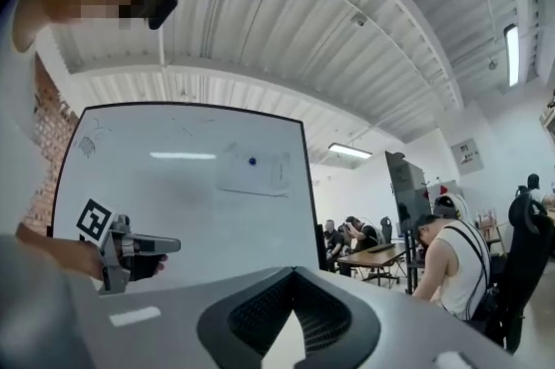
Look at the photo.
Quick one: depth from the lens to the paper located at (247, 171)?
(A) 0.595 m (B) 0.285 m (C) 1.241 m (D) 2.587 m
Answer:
A
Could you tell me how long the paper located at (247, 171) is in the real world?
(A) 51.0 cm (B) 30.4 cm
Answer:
B
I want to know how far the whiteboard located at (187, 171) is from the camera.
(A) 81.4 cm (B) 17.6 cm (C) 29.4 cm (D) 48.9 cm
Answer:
D
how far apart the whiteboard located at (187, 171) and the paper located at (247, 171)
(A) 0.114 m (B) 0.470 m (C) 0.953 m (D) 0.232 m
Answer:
D
